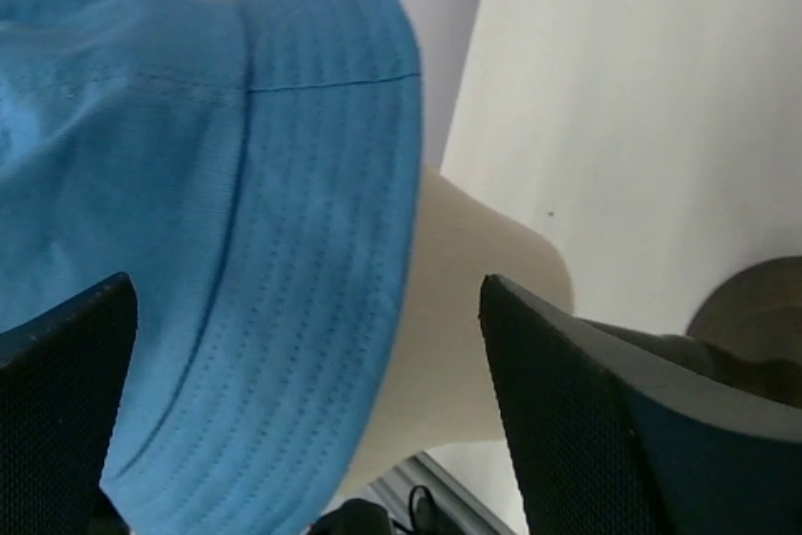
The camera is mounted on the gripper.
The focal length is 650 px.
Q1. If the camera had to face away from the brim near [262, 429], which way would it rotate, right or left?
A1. right

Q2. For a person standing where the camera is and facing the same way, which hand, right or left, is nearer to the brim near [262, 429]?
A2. left

